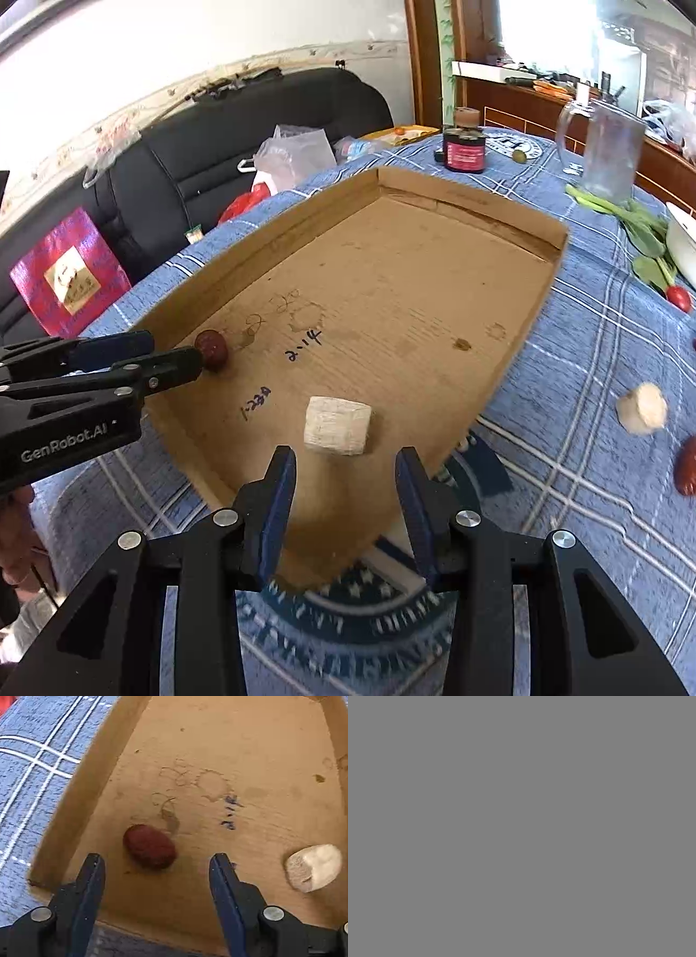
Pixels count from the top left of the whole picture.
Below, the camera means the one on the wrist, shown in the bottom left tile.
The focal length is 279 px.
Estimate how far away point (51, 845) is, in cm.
13.4
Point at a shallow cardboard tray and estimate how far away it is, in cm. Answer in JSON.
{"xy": [90, 772], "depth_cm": 16.7}
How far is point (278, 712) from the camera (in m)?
0.264
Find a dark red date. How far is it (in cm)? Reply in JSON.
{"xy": [149, 847], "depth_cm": 15.2}
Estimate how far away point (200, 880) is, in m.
0.157
